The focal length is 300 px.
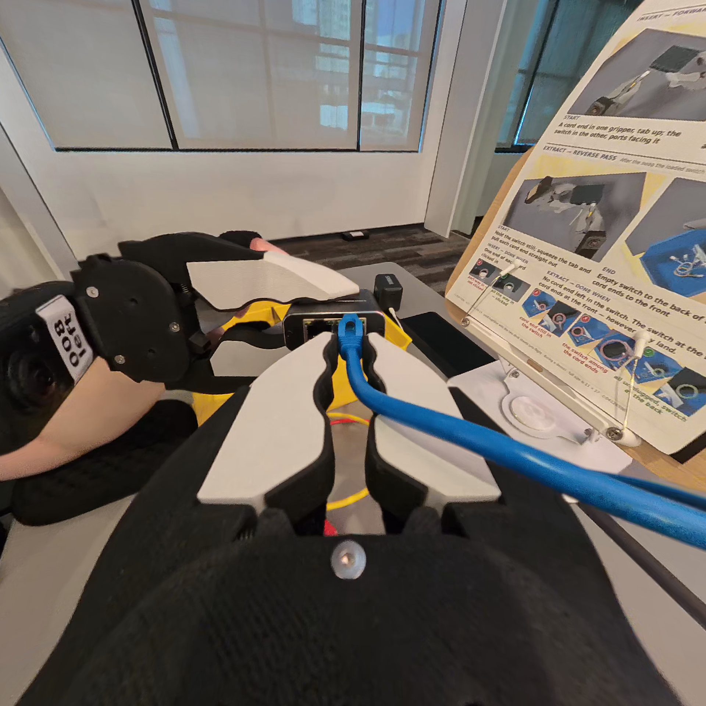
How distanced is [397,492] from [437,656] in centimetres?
3.0

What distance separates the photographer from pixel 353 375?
0.11 m

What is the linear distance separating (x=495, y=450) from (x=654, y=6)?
19.46 inches

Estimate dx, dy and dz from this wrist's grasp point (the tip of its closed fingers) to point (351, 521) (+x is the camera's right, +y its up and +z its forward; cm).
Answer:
(-0.1, -19.5, 18.5)

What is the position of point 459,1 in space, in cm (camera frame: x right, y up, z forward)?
(87.5, 290.0, 244.2)

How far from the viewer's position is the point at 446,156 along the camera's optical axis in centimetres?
304.9

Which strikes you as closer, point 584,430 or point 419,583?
point 419,583

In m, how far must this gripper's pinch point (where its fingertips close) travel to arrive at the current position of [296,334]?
0.03

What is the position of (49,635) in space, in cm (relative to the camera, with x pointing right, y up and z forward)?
(-25.6, -23.8, 25.0)

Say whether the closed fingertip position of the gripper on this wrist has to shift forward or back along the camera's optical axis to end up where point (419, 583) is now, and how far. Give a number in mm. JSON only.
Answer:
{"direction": "back", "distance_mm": 98}

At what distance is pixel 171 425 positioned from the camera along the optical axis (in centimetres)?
38.9

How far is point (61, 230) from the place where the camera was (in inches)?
83.85

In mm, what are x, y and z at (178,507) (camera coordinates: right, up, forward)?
(-36, -32, 62)

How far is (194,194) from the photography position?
2375mm

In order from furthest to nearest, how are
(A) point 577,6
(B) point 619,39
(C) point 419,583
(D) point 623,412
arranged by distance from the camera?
(A) point 577,6
(B) point 619,39
(D) point 623,412
(C) point 419,583

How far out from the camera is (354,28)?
7.539 ft

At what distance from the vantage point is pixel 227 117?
7.369 feet

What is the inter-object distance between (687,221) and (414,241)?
10.404ft

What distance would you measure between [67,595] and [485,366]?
59.9 cm

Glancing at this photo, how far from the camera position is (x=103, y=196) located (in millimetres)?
2135

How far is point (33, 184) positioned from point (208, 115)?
4.038ft

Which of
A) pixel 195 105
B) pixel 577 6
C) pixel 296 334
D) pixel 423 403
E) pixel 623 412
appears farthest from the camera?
pixel 577 6

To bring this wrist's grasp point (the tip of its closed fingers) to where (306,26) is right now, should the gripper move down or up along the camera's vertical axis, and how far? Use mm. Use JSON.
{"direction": "up", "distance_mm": 2379}

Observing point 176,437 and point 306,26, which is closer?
point 176,437

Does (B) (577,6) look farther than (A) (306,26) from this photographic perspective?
Yes

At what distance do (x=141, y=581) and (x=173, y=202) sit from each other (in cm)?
294.2

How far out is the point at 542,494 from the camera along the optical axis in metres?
0.06
